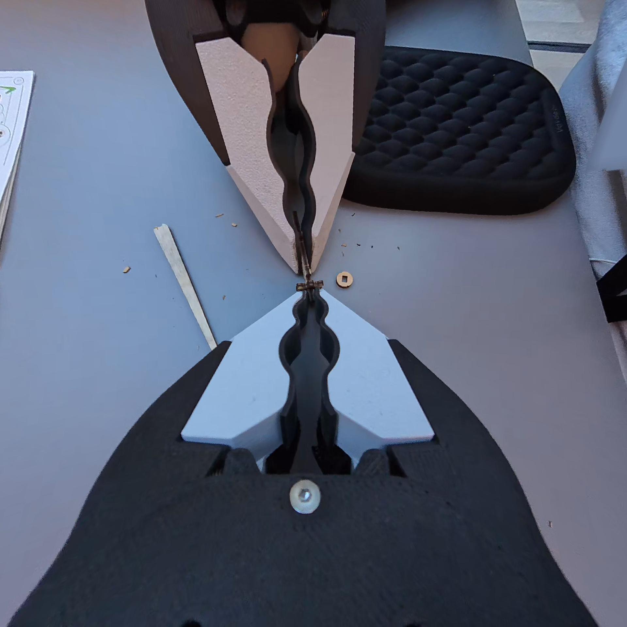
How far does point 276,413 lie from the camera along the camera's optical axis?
0.070m

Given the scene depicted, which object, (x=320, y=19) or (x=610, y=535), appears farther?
(x=610, y=535)

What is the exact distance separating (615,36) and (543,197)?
9.8 centimetres

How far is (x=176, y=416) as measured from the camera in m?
0.069

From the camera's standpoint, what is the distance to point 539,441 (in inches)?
5.64

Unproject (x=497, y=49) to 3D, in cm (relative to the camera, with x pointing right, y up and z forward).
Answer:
(15.5, 22.2, 22.2)

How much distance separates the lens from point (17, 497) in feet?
0.401

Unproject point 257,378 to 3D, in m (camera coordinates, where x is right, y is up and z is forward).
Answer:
(-0.017, -0.020, 0.080)

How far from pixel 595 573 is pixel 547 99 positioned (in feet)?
0.934

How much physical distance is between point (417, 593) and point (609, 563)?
17.8cm

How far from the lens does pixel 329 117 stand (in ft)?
0.387

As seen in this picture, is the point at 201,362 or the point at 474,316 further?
the point at 474,316

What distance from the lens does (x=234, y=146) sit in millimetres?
115

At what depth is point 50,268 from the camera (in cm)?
15.1

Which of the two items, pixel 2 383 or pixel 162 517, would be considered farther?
pixel 2 383

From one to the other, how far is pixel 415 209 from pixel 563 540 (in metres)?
0.197

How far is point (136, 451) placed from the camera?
0.202 ft
